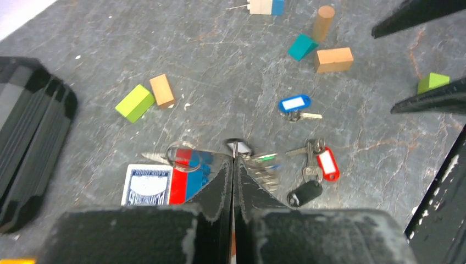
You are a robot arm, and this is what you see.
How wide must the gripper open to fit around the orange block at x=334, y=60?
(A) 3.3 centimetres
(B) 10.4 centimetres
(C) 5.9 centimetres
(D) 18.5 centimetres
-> (A)
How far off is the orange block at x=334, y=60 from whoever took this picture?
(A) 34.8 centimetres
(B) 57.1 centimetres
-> (A)
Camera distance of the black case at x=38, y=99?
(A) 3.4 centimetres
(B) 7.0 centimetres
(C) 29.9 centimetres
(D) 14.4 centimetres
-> (C)
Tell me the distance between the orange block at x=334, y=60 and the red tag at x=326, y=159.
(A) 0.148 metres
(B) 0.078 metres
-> (A)
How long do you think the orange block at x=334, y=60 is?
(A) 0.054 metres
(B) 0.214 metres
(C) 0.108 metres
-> (A)
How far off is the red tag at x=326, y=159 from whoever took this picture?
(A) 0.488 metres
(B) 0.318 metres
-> (B)
